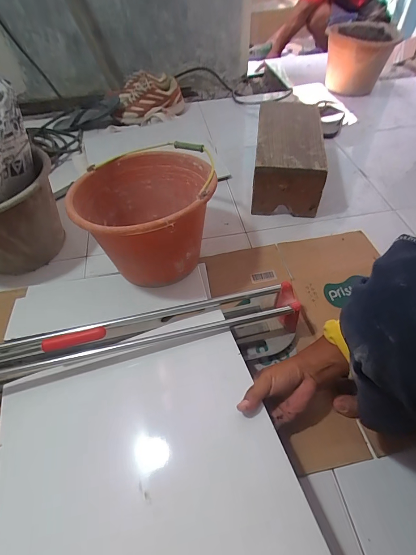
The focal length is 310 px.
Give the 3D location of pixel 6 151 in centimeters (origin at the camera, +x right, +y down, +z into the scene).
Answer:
(-39.2, -24.6, 60.4)

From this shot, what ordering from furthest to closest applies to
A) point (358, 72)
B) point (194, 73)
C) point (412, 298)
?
point (194, 73) → point (358, 72) → point (412, 298)

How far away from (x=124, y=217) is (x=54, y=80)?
1.222 metres

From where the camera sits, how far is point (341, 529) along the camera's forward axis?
1.433 ft

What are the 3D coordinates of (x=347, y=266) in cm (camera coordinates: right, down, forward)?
(31.8, -2.4, 70.7)

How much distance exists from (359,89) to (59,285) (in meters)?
1.358

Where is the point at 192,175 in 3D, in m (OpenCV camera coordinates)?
(-0.034, -0.226, 0.689)

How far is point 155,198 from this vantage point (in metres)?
0.748

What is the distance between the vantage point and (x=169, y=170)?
713mm

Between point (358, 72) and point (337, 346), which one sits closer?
point (337, 346)

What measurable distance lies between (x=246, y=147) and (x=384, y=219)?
50.8cm

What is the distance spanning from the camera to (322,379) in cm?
48.1

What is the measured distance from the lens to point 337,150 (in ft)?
3.443

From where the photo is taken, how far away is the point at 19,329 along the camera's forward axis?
64.9 centimetres

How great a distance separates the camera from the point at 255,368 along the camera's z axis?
57.8 centimetres

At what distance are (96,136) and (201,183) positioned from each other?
723 mm

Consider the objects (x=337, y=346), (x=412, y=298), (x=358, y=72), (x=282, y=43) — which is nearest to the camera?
(x=412, y=298)

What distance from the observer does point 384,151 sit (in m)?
1.047

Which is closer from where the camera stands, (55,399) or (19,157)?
(55,399)

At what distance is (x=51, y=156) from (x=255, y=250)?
76.0 cm

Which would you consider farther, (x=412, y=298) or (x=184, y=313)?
(x=184, y=313)

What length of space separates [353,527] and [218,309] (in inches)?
14.73

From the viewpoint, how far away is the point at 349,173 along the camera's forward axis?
935mm
